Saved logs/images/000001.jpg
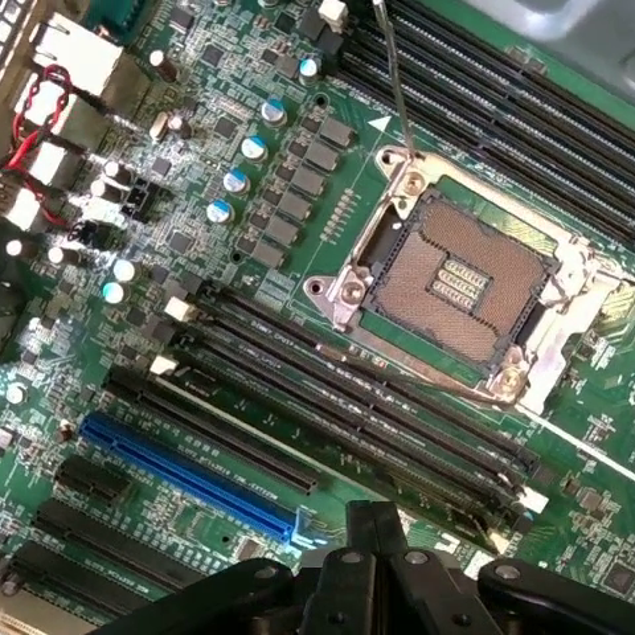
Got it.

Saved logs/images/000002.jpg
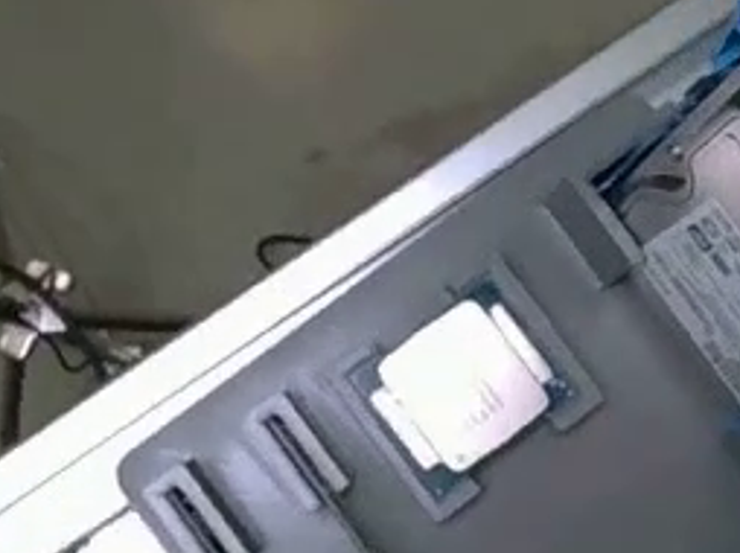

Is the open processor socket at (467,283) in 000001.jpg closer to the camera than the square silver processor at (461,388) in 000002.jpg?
Yes.
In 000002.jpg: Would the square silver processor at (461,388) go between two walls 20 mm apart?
No.
